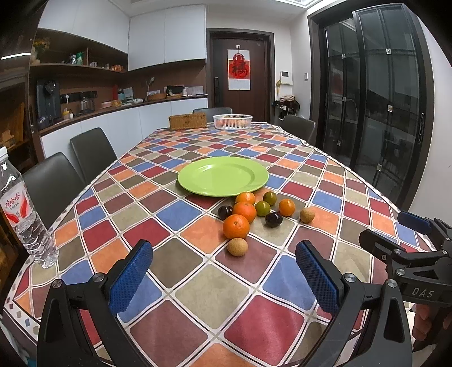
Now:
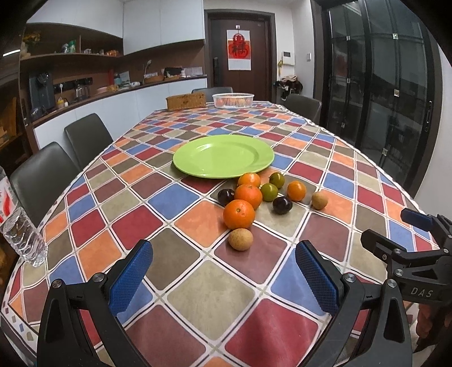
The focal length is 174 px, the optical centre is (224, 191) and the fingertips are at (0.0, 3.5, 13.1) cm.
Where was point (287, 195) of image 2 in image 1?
[278, 211]
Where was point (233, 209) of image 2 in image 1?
[231, 222]
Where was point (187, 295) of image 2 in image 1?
[192, 293]
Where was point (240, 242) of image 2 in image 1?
[237, 250]
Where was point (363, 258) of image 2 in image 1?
[346, 265]
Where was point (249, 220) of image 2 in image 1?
[245, 231]
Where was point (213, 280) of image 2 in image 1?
[214, 280]
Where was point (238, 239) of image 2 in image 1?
[235, 247]
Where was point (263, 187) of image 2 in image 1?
[257, 205]
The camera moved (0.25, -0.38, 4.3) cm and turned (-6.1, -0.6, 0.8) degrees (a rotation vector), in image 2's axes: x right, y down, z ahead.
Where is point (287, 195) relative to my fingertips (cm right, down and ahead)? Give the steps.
In image 1: (278, 211)
Lens distortion: small
Corrected for the turn = (278, 211) rotated by (6.1, 0.6, -0.8) degrees = (280, 192)
Shift in x = 280 - 287 = -7 px, too small to triangulate
Estimated depth ≈ 27.9 cm
Right of the camera ≈ 10.5 cm
Down from the camera ≈ 0.6 cm
From the fingertips = (right, down, depth) - fingertips = (10.5, 0.6, 27.9) - (0.0, 3.5, 13.1) = (10.5, -2.9, 14.8) cm
Between the fingers? no
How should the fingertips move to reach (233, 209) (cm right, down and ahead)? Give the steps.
In image 1: (231, 222)
Lens distortion: small
Corrected for the turn = (231, 222) rotated by (6.1, 0.6, -0.8) degrees = (233, 203)
Shift in y = 203 - 209 = -6 px, too small to triangulate
Estimated depth ≈ 20.9 cm
Right of the camera = (x - centre x) * depth / focal length = (233 - 224) * 20.9 / 174 = 1.1 cm
Down from the camera = (y - centre y) * depth / focal length = (209 - 191) * 20.9 / 174 = 2.2 cm
From the fingertips = (right, down, depth) - fingertips = (1.1, 2.2, 20.9) - (0.0, 3.5, 13.1) = (1.1, -1.3, 7.8) cm
Between the fingers? no
